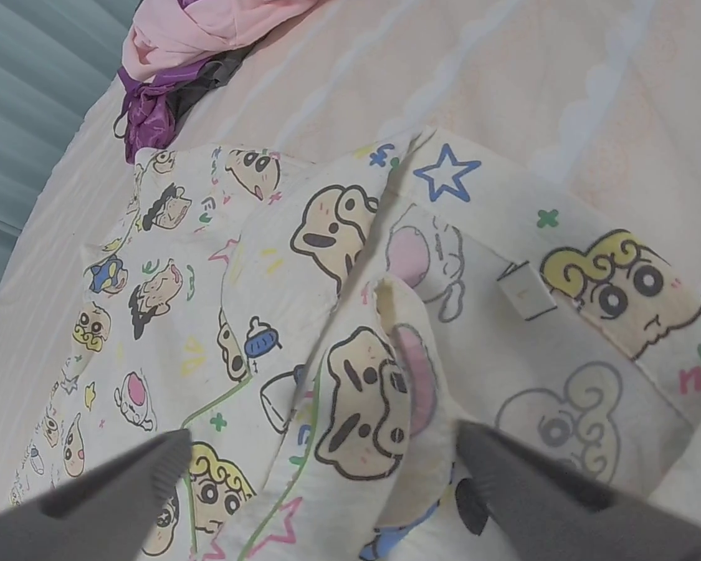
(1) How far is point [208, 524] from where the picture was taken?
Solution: Approx. 11.8 centimeters.
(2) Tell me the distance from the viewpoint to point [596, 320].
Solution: Approx. 8.6 centimeters.
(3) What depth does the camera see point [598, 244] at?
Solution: Approx. 8.9 centimeters.
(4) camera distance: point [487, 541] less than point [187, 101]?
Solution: Yes.
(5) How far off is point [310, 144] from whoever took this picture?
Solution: Approx. 17.8 centimeters.
